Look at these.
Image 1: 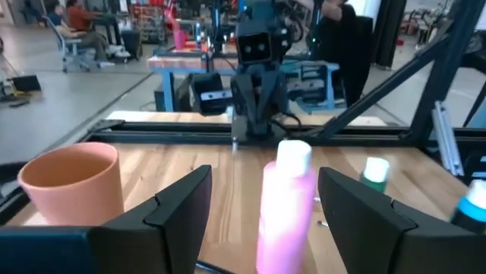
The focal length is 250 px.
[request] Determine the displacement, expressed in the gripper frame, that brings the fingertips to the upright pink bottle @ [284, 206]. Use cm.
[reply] right: 2.4 cm; down: 6.9 cm; forward: 8.1 cm
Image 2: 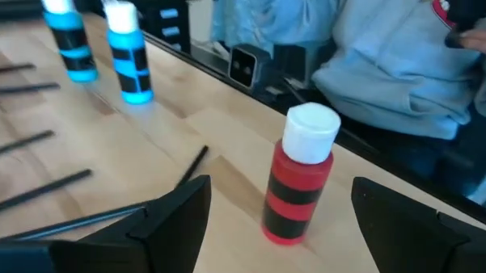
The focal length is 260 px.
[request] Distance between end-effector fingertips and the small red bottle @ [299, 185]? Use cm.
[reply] 3.8 cm
